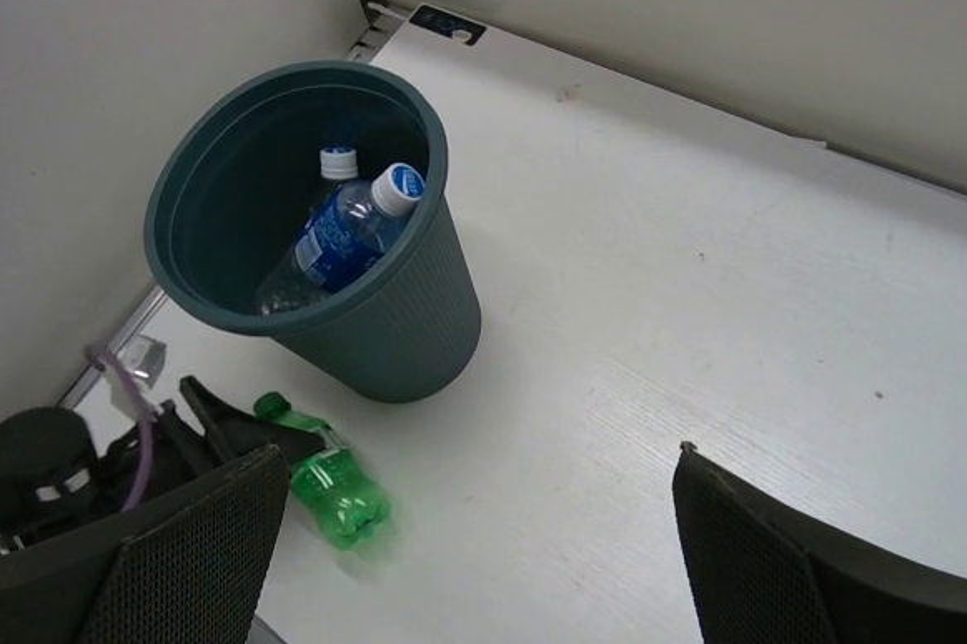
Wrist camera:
**Question:** How far do the fingertips need to slide left or right to match up with the green bottle, in millimetres? Use a full sentence.
**Answer:** Relative to the jaws, the side-to-side position of the green bottle is 125mm to the left.

**Question:** left/right distance from the fingertips to the white cap at [398, 187]
Use millimetres. Use a full sentence.
**Answer:** To be in line with the white cap at [398, 187], the fingertips should slide 66mm to the left.

**Question:** Identify whether the dark teal bin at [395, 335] is left or right of the gripper in the image. Use a full sentence.
**Answer:** With the gripper as reference, the dark teal bin sits to the left.

**Question:** Would the hand remain short of the dark teal bin following a 700mm forward move along its axis?
**Answer:** nope

